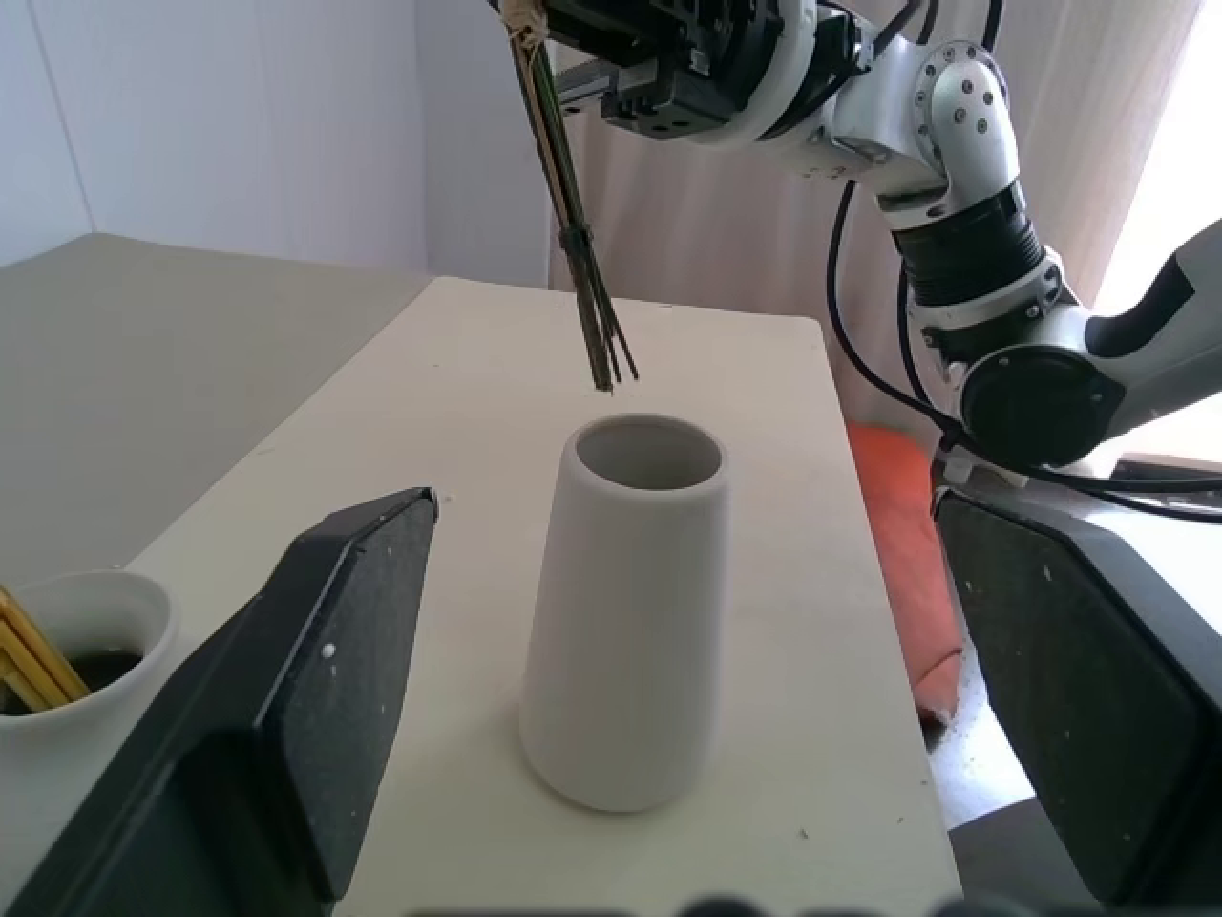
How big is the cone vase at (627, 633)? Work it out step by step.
Real size ≈ 15.1 cm
Edge pixels: (605, 810), (655, 414)
Size in the image = √((655 − 605)² + (810 − 414)²) = 399 px
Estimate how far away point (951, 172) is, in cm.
32.3
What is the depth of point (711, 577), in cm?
25.4
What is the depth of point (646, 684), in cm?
26.0
